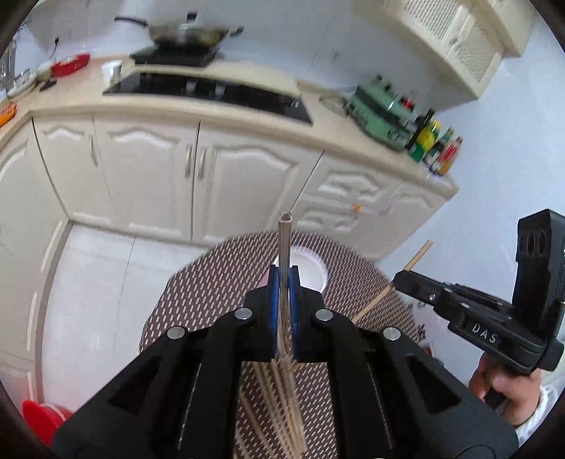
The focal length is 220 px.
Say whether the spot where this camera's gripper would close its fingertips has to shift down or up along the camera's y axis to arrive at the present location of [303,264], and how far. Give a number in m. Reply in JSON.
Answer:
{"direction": "down", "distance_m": 0.032}

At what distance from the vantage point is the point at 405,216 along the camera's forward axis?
96.5 centimetres

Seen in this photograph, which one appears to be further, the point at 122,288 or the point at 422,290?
the point at 122,288

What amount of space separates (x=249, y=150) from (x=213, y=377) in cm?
63.5

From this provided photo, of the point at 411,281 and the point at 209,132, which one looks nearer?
the point at 411,281

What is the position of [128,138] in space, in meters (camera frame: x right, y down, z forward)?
(-0.490, -0.248, 0.519)

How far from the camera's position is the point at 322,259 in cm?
43.7

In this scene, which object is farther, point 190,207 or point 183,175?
point 190,207

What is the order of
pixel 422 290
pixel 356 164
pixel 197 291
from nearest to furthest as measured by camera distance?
pixel 422 290
pixel 197 291
pixel 356 164

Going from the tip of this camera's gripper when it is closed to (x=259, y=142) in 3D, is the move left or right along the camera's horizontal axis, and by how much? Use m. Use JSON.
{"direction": "left", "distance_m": 0.072}

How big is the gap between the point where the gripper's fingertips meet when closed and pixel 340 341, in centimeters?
7.1

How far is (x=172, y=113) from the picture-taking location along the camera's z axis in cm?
48.7

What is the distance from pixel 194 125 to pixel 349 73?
2.711ft

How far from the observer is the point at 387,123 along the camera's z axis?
706 mm

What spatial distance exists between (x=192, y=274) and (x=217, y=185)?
455 mm

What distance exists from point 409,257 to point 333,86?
3.364ft

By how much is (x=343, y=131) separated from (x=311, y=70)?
455mm

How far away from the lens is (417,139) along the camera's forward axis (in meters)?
0.826

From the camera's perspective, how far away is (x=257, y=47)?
77.3cm

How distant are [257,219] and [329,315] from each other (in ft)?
2.703

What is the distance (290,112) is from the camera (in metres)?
0.652

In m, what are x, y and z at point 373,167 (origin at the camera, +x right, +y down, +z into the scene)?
(0.314, -0.180, 0.710)

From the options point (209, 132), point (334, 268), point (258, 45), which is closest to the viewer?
point (334, 268)

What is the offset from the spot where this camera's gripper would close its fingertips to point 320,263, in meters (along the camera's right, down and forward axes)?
(0.051, 0.030, 0.168)

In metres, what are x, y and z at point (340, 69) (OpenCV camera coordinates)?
(0.280, -0.737, 0.873)

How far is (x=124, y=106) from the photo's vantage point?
431mm

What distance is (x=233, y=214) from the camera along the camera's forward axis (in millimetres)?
849
